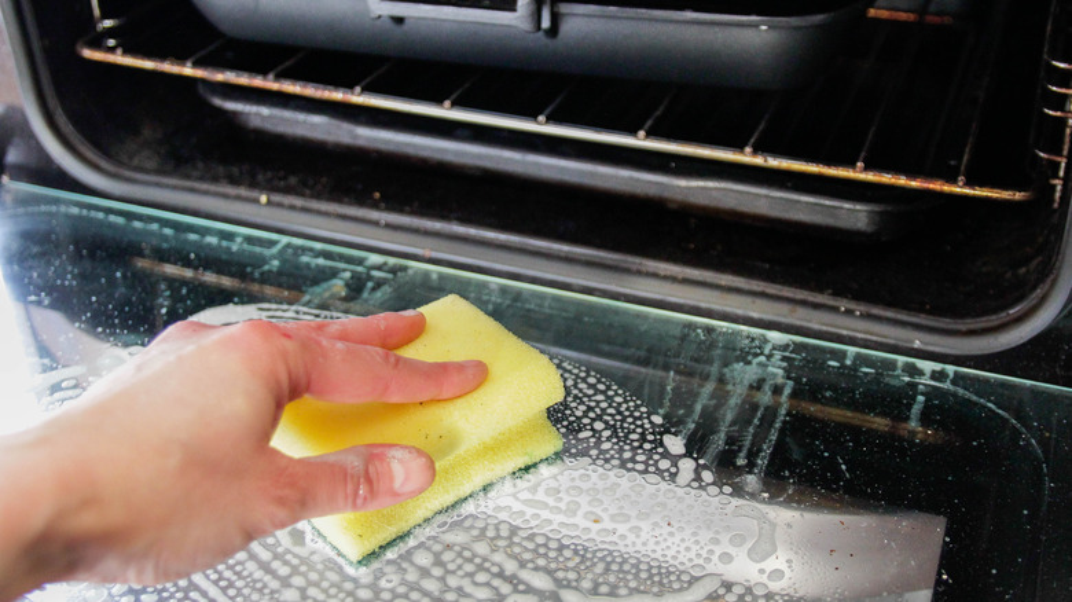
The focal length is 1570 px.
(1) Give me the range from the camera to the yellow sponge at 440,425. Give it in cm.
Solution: roughly 60 centimetres
